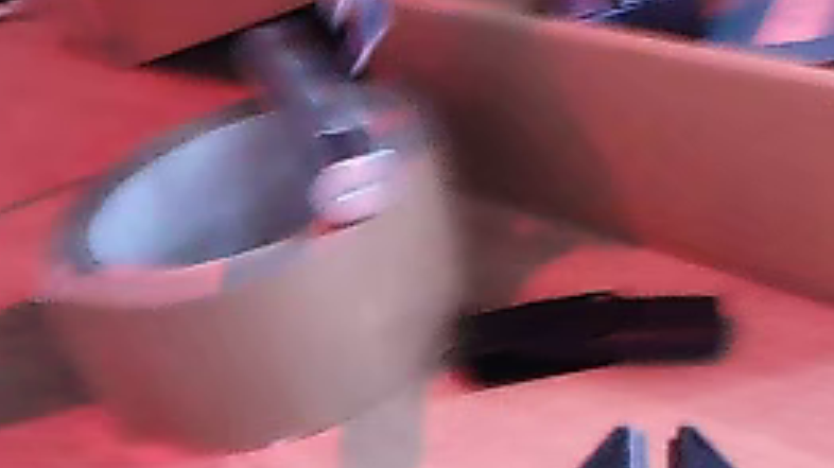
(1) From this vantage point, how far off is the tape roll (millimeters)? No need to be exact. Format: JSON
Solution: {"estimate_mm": 351}
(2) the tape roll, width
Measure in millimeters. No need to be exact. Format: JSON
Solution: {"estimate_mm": 104}
